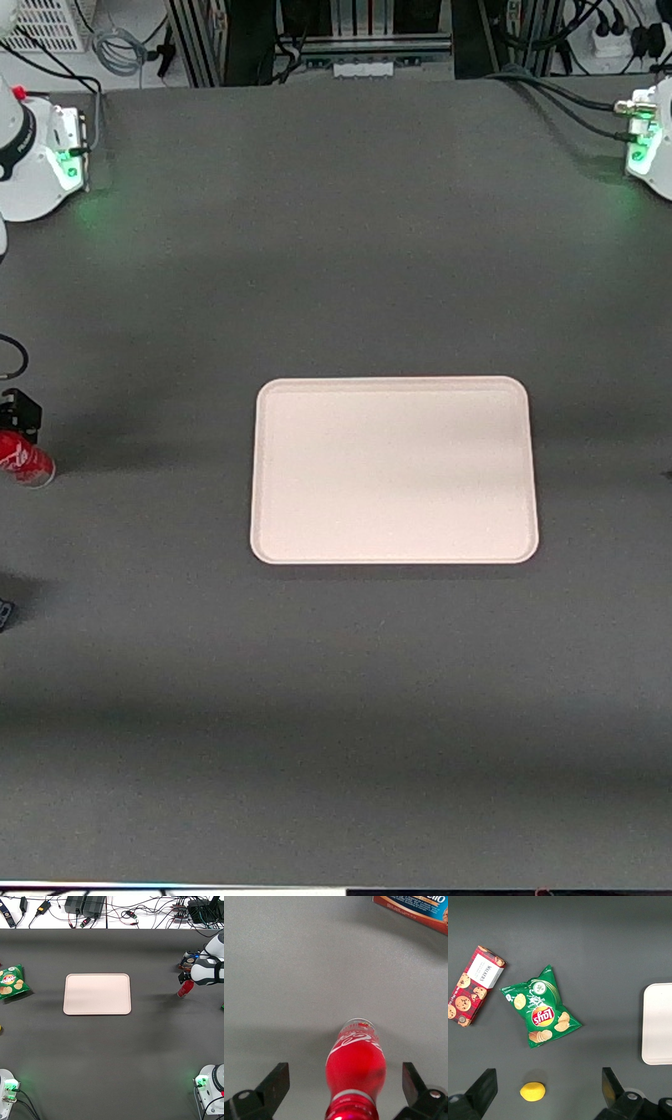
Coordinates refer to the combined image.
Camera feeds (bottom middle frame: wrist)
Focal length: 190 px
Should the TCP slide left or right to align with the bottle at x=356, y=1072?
right
